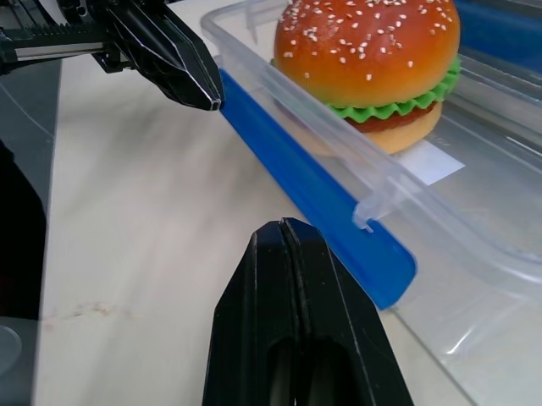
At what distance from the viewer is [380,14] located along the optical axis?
0.149 meters

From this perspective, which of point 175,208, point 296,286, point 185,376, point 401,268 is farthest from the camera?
point 175,208

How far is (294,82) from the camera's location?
0.166 metres

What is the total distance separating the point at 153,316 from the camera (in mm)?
171

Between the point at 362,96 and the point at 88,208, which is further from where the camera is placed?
the point at 88,208

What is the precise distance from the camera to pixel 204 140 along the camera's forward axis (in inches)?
10.56

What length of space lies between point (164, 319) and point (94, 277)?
0.055 metres

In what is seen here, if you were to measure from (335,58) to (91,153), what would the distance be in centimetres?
21.9

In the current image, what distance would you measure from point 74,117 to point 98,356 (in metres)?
0.250

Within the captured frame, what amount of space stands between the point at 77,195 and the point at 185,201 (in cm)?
8.5

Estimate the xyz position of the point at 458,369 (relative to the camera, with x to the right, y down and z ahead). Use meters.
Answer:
(0.078, 0.069, 0.135)

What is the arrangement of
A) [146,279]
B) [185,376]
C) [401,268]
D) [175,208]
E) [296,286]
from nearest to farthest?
[296,286] → [401,268] → [185,376] → [146,279] → [175,208]

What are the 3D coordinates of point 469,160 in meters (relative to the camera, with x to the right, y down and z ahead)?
(0.124, -0.025, 0.203)

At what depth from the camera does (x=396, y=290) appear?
102 millimetres

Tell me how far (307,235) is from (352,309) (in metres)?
0.022

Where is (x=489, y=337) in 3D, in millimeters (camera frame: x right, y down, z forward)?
(94, 58, 141)

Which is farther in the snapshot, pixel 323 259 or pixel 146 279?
pixel 146 279

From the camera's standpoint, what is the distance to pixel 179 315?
0.170 meters

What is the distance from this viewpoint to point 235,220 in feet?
0.681

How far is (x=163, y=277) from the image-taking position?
186 millimetres

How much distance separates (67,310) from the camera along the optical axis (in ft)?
0.592

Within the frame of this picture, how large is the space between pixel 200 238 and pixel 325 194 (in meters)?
0.100

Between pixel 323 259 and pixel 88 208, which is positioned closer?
pixel 323 259
